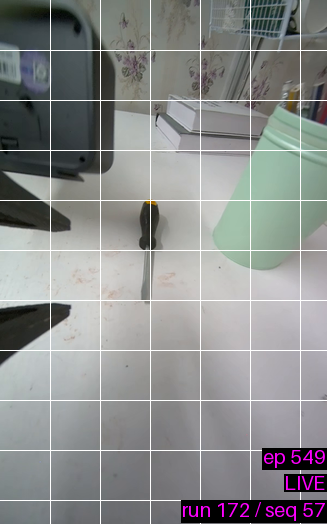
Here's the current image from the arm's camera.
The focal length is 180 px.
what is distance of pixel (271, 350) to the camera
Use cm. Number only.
18.6
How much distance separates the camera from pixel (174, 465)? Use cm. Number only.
12.6
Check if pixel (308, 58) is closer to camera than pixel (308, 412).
no
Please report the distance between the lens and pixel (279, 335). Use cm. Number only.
19.8
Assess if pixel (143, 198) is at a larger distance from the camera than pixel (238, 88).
no
